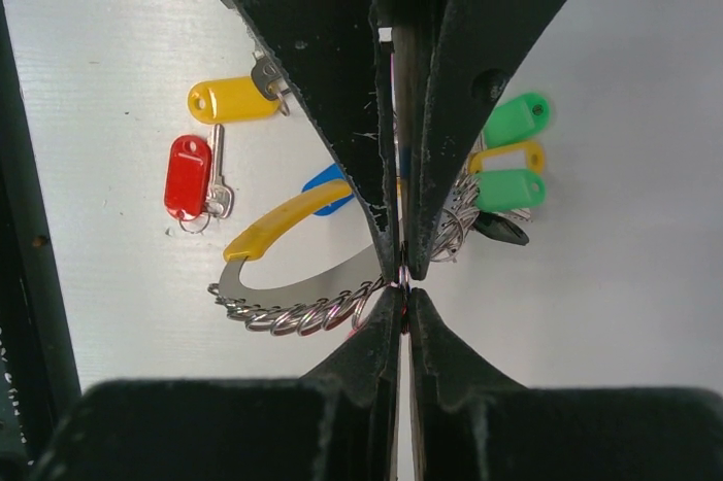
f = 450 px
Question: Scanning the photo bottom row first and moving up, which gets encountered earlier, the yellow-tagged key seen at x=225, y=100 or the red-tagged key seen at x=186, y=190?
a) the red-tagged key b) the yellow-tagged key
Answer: a

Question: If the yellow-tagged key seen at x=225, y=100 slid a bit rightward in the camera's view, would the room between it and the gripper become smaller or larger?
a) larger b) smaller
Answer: b

